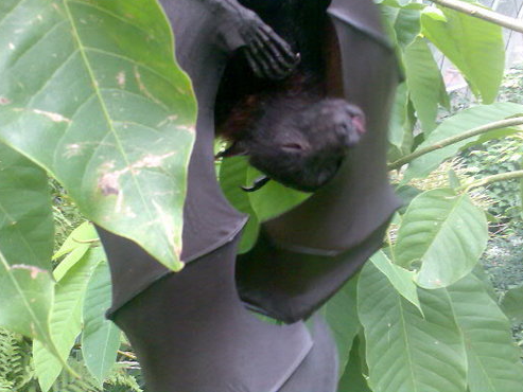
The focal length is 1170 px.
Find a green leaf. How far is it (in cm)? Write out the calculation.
Position in the image: (65, 318)
Opposite edges: (41, 389), (94, 248)
Size in pixels = √((94 - 41)² + (389 - 248)²) = 151 px
True size ≈ 13.2 cm
Distance from the camera = focal length × true size / size in pixels = 1170 × 13.2 / 151 = 102.3 cm
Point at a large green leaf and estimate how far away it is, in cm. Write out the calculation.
Position in the image: (99, 325)
Opposite edges: (100, 261), (100, 385)
Size in pixels = 385 - 261 = 124 px
True size ≈ 10.8 cm
Distance from the camera = focal length × true size / size in pixels = 1170 × 10.8 / 124 = 101.9 cm
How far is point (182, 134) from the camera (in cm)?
51.6
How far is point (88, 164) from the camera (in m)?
0.518
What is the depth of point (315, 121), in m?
0.715
